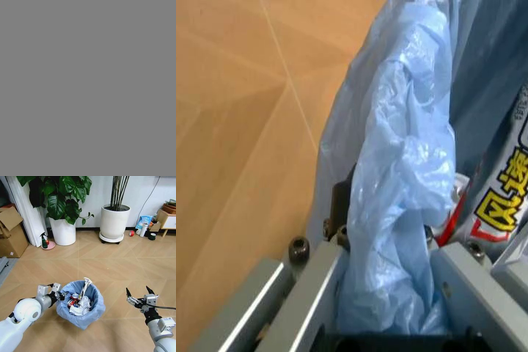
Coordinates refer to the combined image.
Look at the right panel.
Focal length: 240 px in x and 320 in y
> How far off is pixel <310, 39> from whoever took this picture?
0.62 m.
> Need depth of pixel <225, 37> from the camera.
0.58 m.
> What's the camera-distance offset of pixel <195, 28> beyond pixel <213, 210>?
0.15 m.
